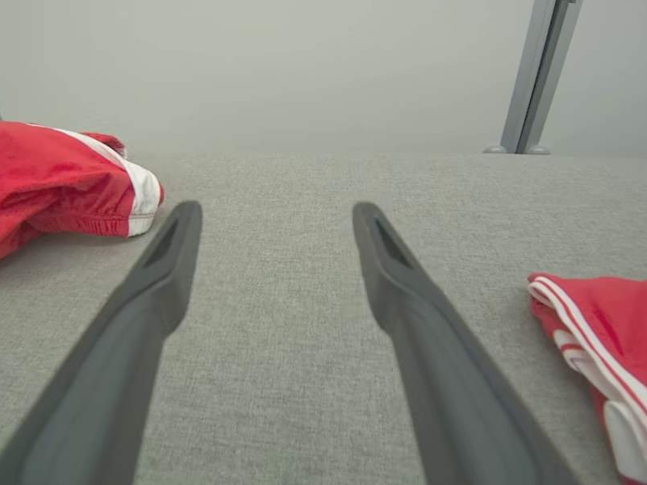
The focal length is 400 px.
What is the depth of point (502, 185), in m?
0.325
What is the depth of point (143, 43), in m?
0.672
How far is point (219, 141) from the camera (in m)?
0.747
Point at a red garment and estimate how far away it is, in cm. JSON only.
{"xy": [26, 180], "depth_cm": 24.0}
